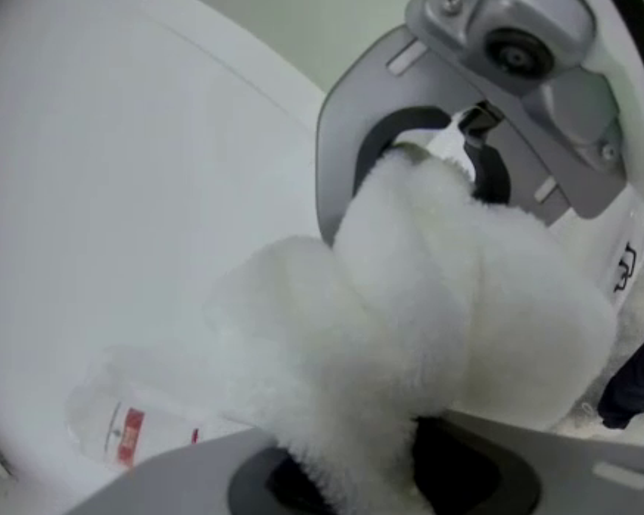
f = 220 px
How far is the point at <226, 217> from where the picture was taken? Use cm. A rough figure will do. 54 centimetres.
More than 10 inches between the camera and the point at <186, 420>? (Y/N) Y.
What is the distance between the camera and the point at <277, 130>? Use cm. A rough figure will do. 50 centimetres.
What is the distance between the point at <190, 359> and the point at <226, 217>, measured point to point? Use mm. 459 millimetres.
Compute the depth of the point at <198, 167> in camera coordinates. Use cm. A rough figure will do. 50 centimetres.
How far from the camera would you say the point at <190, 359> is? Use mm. 633 millimetres.
